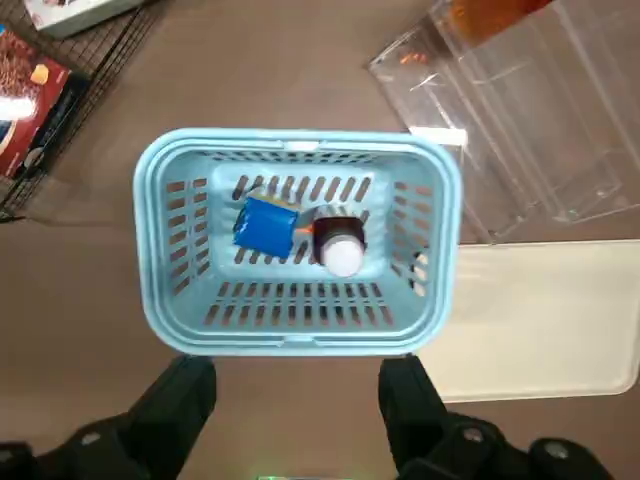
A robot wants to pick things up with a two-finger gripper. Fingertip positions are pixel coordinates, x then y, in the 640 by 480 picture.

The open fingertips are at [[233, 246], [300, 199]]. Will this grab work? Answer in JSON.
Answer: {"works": true}

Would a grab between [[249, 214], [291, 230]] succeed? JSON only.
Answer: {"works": false, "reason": "too_narrow"}

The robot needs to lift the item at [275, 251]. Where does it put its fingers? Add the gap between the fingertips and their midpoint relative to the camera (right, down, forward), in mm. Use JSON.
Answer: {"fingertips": [[235, 213], [304, 238]], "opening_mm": 80, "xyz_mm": [-57, -20, 421]}

